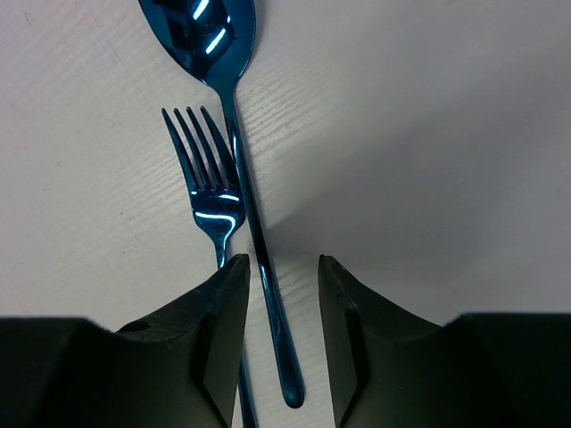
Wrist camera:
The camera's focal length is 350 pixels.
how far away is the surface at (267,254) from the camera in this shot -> About 157 millimetres from the camera.
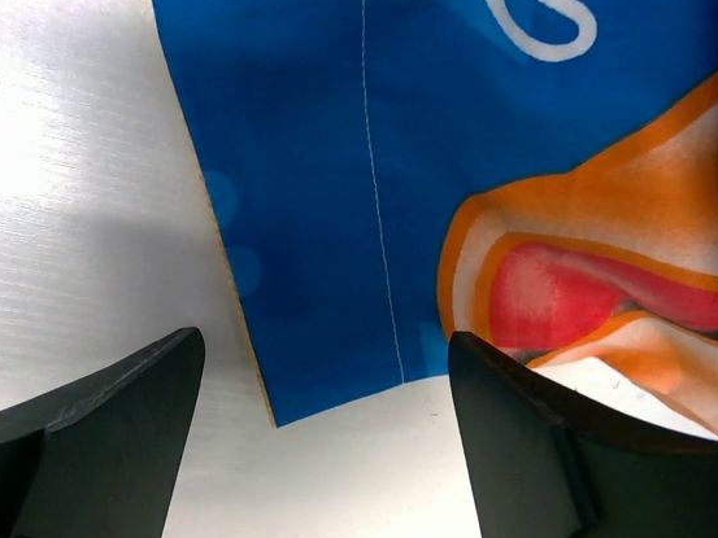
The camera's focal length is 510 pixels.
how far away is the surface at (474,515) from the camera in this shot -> About 226 millimetres from the camera.
